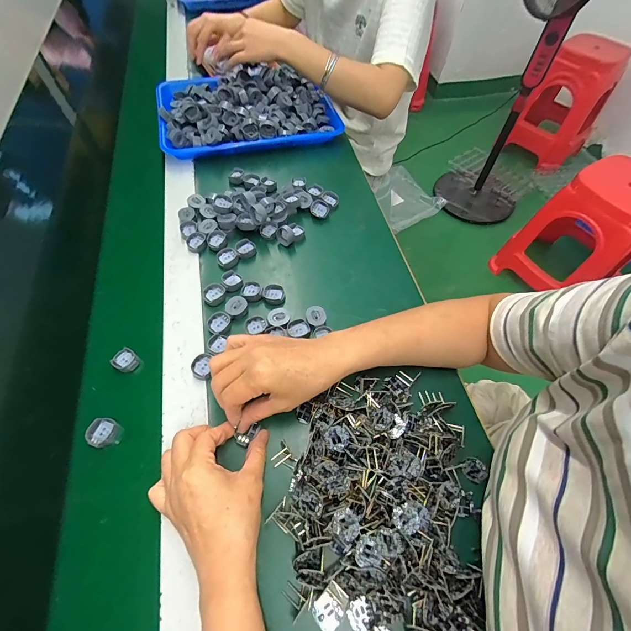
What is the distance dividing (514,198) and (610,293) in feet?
5.206

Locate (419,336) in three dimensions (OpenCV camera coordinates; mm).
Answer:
(113, 23, 359)

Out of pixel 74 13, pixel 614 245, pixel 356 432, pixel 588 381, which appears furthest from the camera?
pixel 74 13

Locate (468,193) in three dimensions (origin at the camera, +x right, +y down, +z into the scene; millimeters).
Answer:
(743, -590, 1591)

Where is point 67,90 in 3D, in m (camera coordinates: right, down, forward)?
(-1.042, -0.947, 1.381)

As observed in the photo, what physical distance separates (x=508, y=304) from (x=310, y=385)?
231 millimetres

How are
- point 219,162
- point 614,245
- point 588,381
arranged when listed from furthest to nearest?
point 614,245, point 219,162, point 588,381

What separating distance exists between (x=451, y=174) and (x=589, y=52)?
0.787 m

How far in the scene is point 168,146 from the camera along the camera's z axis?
1.852 ft

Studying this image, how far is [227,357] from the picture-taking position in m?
0.333

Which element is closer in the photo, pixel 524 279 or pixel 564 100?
pixel 524 279

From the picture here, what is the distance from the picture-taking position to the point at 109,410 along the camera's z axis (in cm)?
38.8

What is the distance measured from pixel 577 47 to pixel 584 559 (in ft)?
7.046

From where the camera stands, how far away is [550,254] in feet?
4.796

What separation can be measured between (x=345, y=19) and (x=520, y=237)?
96.6 centimetres

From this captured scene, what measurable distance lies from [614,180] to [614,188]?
0.025 m

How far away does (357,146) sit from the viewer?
33.38 inches

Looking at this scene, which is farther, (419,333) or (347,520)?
(419,333)

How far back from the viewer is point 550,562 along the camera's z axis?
231 mm

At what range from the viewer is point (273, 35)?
566 millimetres

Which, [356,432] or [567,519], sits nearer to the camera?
[567,519]

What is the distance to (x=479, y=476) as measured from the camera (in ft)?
1.094

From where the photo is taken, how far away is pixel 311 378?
1.023ft
